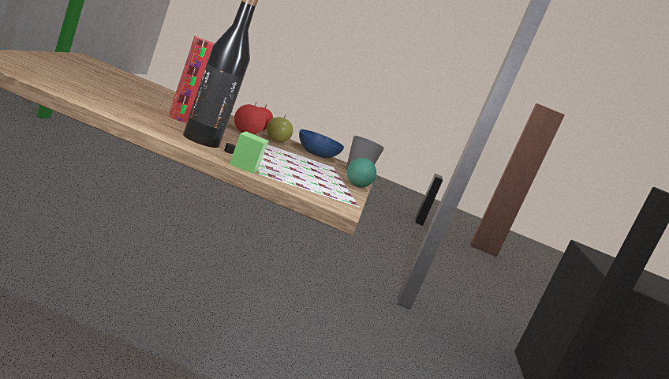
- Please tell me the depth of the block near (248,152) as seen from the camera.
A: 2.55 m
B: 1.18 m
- B
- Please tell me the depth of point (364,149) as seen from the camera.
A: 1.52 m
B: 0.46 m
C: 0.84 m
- A
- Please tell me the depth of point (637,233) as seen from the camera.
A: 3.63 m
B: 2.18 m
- B
